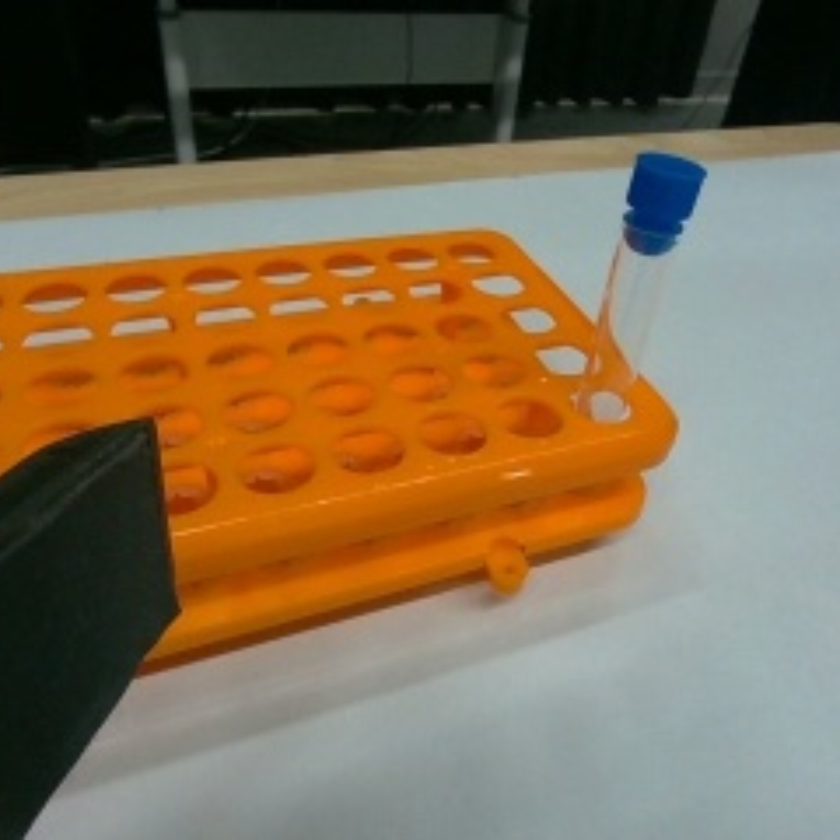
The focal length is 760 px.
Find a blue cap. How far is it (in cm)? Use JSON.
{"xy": [666, 180], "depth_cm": 16.8}
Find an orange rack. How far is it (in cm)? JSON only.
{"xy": [348, 372], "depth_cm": 21.1}
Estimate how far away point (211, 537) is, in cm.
16.5
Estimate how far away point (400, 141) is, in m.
2.061
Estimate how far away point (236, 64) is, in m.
1.576
